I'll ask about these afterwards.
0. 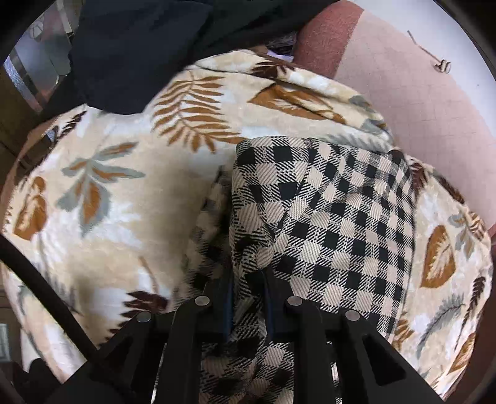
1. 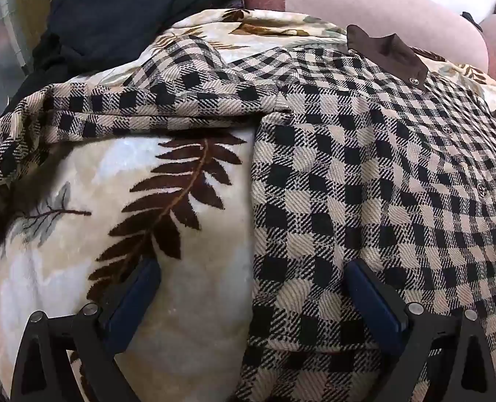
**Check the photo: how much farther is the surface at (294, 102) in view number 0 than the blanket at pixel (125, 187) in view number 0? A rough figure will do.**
The extra depth of the surface at (294, 102) in view number 0 over the blanket at pixel (125, 187) in view number 0 is 66 mm.

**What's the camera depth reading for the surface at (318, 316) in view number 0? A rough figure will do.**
From the lens, the surface at (318, 316) in view number 0 is about 65 mm away.

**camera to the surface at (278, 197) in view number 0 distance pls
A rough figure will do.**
The distance from the camera to the surface at (278, 197) in view number 0 comes out to 142 mm.

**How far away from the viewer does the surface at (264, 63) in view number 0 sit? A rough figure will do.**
The camera is separated from the surface at (264, 63) in view number 0 by 225 mm.

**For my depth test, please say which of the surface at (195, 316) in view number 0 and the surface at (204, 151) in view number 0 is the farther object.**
For the surface at (195, 316) in view number 0 versus the surface at (204, 151) in view number 0, the deeper object is the surface at (204, 151) in view number 0.

